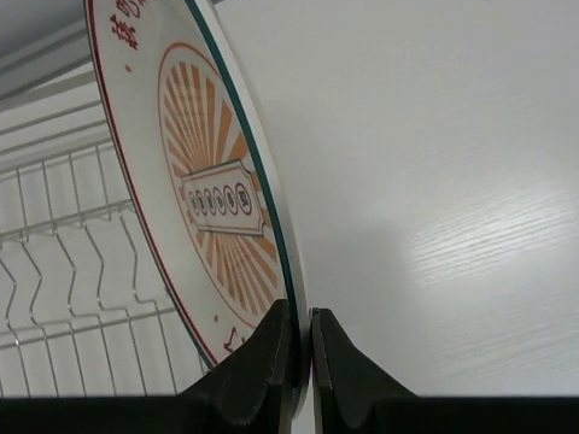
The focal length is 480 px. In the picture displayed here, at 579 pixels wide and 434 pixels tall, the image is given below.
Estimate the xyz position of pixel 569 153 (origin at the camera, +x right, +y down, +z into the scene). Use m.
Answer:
(0.238, -0.054, 0.395)

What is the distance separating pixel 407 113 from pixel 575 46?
0.15 metres

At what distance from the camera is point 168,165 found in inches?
8.76

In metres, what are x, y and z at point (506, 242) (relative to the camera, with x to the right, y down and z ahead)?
(0.186, 0.022, 0.399)

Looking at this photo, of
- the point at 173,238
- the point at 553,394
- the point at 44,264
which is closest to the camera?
the point at 173,238

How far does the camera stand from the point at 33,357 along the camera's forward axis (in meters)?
0.48

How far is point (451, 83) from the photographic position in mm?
421

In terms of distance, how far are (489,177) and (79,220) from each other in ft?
1.29

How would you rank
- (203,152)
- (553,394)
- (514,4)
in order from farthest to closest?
1. (514,4)
2. (553,394)
3. (203,152)

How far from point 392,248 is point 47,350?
1.161 ft

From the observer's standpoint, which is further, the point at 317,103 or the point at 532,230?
the point at 317,103

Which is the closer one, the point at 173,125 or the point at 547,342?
the point at 173,125

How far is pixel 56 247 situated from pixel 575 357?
1.623 feet

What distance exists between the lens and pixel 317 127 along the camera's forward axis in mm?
442

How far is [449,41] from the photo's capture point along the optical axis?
1.396ft

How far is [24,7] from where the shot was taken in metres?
0.46

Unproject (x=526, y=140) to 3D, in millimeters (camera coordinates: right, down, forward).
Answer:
(204, -66, 404)

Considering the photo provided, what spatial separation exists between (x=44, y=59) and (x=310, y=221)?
32.5 cm

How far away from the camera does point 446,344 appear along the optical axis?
0.40 m

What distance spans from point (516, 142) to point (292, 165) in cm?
19.8

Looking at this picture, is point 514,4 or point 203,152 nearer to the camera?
point 203,152

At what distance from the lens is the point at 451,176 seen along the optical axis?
0.41 m

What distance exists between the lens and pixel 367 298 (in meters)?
0.42
